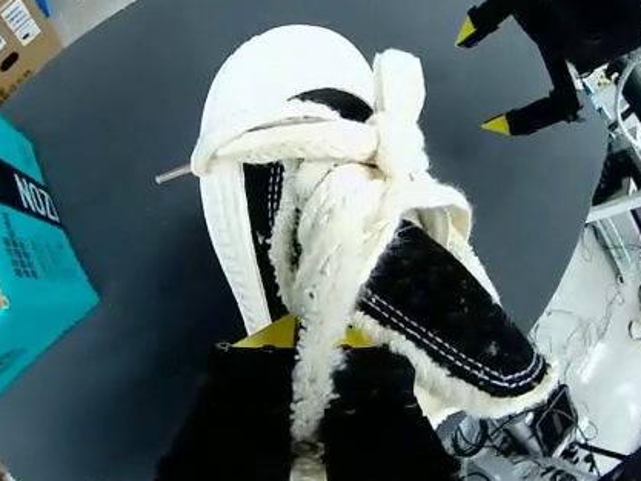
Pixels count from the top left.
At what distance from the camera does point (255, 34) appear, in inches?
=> 13.3
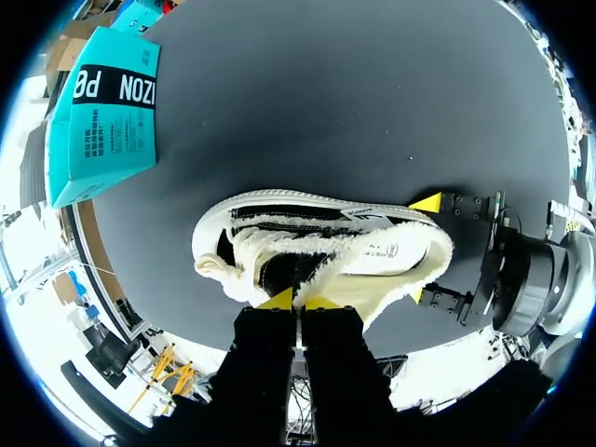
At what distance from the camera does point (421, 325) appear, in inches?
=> 8.7
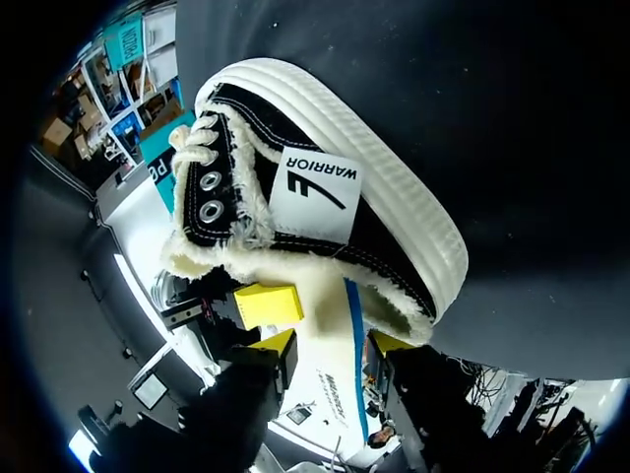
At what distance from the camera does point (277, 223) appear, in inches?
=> 3.4
